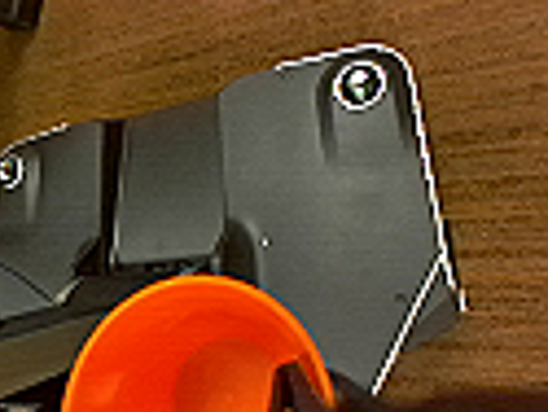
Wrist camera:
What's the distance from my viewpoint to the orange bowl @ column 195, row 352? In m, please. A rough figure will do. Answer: 0.17 m
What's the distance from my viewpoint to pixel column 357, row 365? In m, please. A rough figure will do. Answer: 0.39 m
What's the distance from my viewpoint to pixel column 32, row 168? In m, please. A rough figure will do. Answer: 0.60 m
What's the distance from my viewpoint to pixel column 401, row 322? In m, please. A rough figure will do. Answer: 0.39 m
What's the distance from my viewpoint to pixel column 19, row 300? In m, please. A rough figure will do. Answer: 0.57 m
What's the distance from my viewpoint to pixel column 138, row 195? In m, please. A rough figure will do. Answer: 0.57 m
